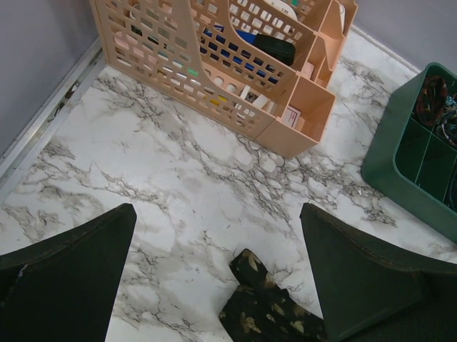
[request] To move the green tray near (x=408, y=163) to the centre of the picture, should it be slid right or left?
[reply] left
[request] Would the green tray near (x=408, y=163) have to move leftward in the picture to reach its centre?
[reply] yes
